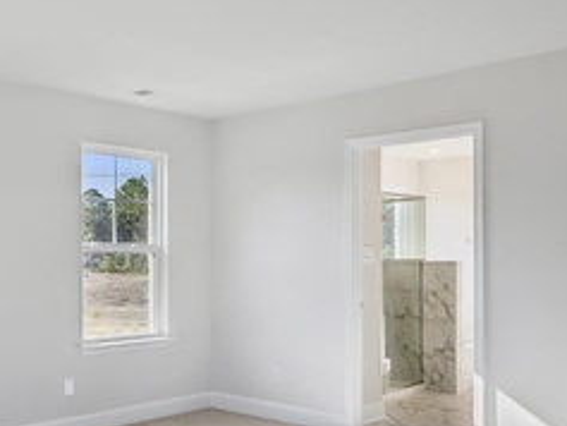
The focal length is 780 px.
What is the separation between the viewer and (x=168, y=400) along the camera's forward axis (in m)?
6.09

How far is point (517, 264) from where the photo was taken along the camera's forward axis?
506 cm

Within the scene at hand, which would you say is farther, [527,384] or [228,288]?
[228,288]

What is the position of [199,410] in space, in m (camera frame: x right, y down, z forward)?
(-0.70, 1.63, 6.35)

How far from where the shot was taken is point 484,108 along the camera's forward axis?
5251mm

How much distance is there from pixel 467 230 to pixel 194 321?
4917 millimetres

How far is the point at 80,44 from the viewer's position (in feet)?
14.1

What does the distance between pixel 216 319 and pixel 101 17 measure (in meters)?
3.29

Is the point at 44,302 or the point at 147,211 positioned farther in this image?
the point at 147,211

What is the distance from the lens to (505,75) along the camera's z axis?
5184mm

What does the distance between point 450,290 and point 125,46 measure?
16.3ft

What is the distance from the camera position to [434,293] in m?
8.27

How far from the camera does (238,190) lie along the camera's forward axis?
6.46 m

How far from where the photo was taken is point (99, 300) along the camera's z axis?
5.70 meters

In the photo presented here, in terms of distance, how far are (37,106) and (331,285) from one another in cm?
248

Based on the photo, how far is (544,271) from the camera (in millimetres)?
4971

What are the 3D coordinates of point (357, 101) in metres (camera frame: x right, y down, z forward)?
(0.48, -0.77, 5.85)

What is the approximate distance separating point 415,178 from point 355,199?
15.3 feet

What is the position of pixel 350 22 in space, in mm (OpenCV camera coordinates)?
(304, -955, 4211)

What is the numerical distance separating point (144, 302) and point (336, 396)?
1.63 m
